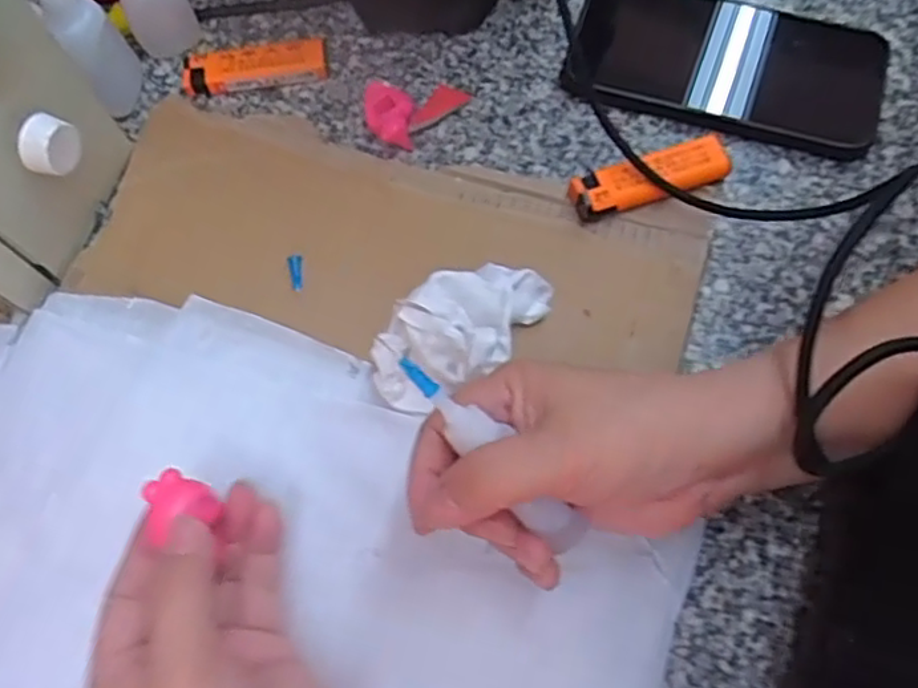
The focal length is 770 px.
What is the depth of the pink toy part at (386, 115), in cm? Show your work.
Endpoints: (387, 81), (387, 145)
True span ~ 3.4 cm
Span in the image = 145 - 81 = 64 px
Distance from the camera = focal length * true span / span in the image = 770 * 3.4 / 64 = 40.9 cm
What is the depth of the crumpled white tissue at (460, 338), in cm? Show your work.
Endpoints: (374, 388), (546, 280)
True span ~ 9.3 cm
Span in the image = sqrt((546 - 374)**2 + (388 - 280)**2) = 203 px
Distance from the camera = focal length * true span / span in the image = 770 * 9.3 / 203 = 35.3 cm
